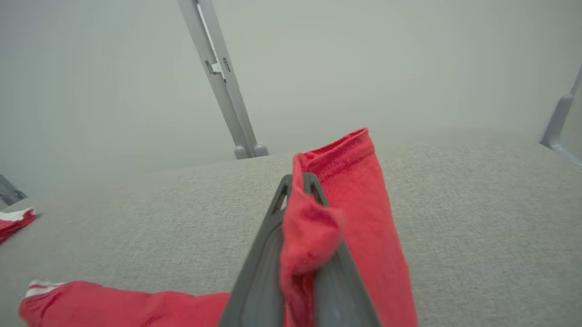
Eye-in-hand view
Prompt: Give the depth of pixel column 170, row 193 relative to the camera.
Response: 34.6 centimeters

Prompt: Let me know the depth of pixel column 285, row 21.
Response: 52.5 centimeters

Prompt: At what distance from the camera does pixel column 181, row 205 appear?
Response: 31.4 centimeters

Prompt: What's farther from the viewpoint: pixel column 212, row 205 or pixel column 132, row 38?
Response: pixel column 132, row 38

Prompt: Along the viewing direction, how far away is pixel column 457, row 225?
Response: 21.3 centimeters

